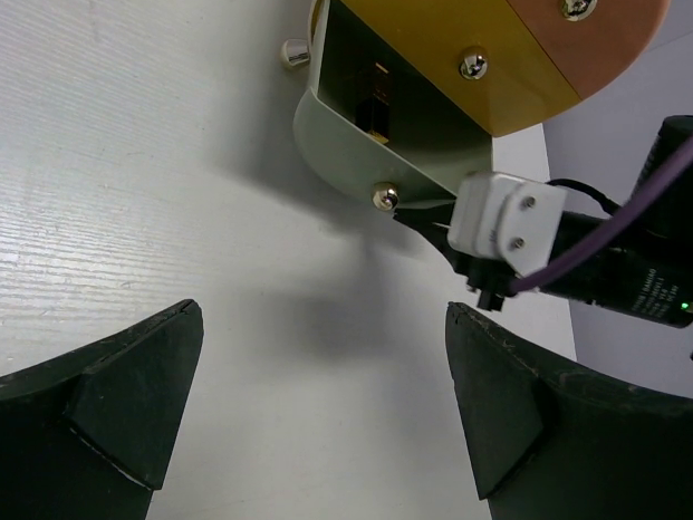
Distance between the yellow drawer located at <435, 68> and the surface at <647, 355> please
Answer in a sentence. Going straight from the yellow drawer located at <435, 68> to the surface at <647, 355> covers 61.5 cm.
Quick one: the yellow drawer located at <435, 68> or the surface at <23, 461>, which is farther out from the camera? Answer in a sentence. Of the surface at <23, 461> and the yellow drawer located at <435, 68>, the one farther from the camera is the yellow drawer located at <435, 68>.
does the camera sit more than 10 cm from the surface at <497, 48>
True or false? True.
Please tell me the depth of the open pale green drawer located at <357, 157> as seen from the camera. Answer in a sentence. Relative to the camera, the open pale green drawer located at <357, 157> sits at a depth of 31.2 cm.
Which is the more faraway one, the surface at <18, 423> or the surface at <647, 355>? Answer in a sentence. Measured from the camera, the farther of the surface at <18, 423> and the surface at <647, 355> is the surface at <647, 355>.
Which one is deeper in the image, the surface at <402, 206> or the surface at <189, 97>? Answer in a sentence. Between the surface at <402, 206> and the surface at <189, 97>, the one that lies farther from the camera is the surface at <402, 206>.
